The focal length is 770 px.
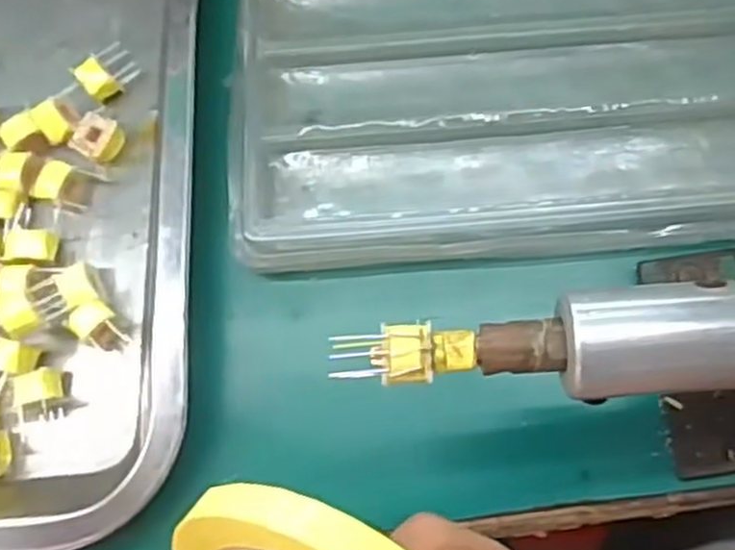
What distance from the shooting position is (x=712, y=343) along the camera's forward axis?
16.3 cm

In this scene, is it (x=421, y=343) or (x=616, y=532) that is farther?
(x=616, y=532)

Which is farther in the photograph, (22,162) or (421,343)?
(22,162)

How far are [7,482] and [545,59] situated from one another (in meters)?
0.253

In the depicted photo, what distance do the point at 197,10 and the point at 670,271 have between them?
0.213m

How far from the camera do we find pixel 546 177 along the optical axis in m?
0.294

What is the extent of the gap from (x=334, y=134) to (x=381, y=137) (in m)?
0.018

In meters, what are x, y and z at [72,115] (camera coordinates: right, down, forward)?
(-0.114, -0.065, 0.317)

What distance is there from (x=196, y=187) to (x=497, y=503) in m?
0.159

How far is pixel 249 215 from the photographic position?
295 millimetres

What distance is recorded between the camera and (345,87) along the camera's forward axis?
314 mm

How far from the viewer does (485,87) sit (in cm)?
30.6

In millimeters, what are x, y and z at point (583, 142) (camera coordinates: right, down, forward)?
(87, -53, 293)

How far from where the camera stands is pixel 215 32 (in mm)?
309

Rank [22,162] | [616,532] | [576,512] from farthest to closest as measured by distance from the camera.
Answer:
[616,532] → [22,162] → [576,512]

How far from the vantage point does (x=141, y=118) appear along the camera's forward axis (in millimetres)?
327

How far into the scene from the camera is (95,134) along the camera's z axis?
315mm

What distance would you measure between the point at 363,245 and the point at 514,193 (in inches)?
2.44

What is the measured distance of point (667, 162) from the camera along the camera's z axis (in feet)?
0.949

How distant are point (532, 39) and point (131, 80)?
168mm

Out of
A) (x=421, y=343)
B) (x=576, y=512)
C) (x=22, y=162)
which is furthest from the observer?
(x=22, y=162)

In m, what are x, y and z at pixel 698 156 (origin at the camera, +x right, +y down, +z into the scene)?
(0.133, -0.047, 0.288)
